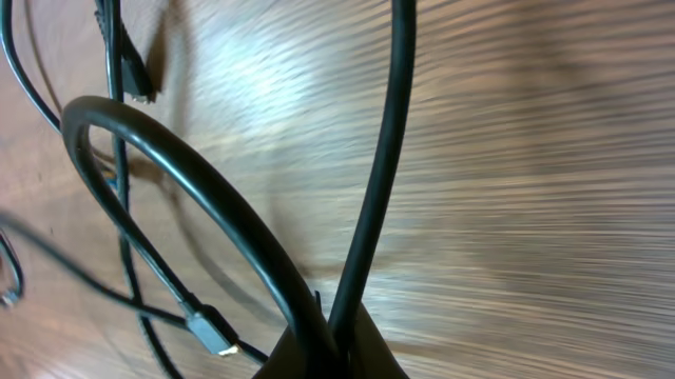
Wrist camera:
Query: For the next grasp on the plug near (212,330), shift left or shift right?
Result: Pretty sure it's left.
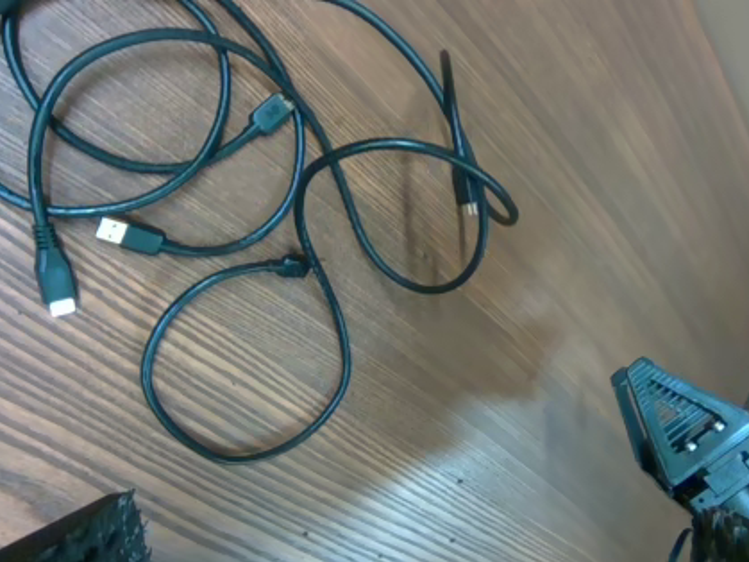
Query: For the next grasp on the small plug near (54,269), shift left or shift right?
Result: Pretty sure it's left.
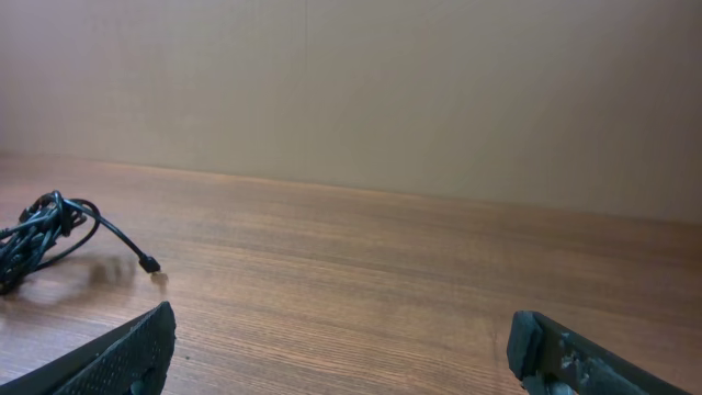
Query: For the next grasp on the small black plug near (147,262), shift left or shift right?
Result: Pretty sure it's left.
